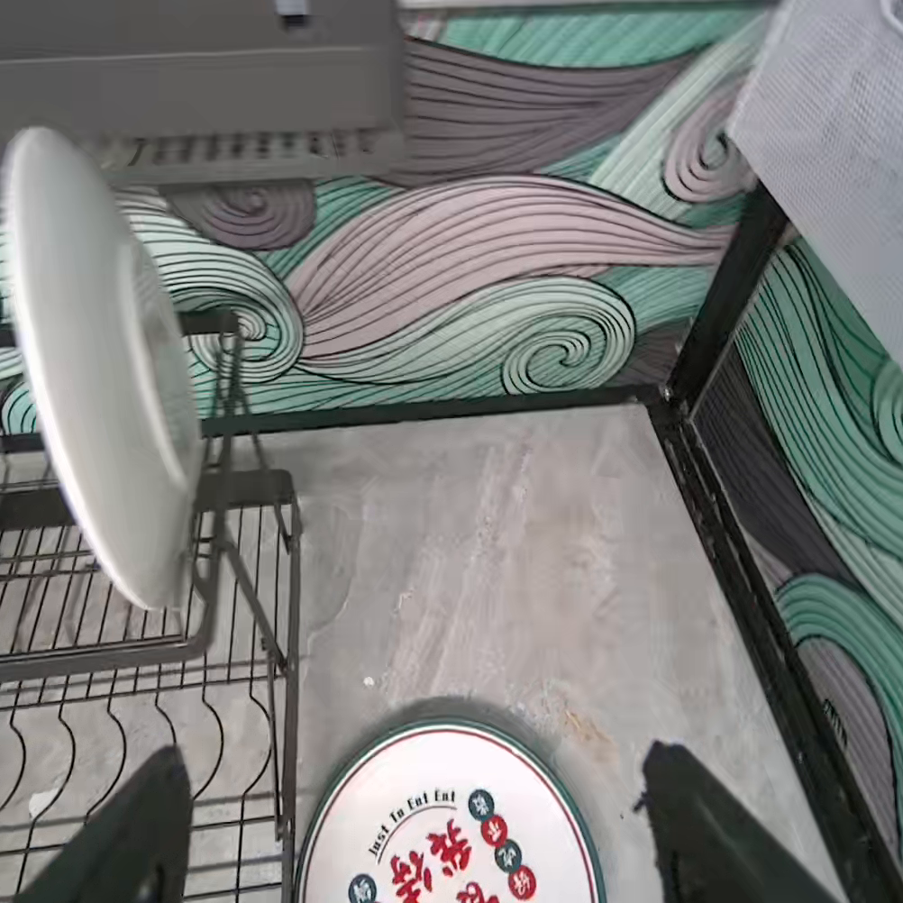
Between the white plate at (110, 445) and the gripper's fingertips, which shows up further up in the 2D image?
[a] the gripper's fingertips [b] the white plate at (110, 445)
b

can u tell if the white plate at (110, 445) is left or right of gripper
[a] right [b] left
b

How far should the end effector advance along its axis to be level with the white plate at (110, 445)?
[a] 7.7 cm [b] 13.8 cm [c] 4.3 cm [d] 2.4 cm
b

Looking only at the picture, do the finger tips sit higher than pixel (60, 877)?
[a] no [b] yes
b

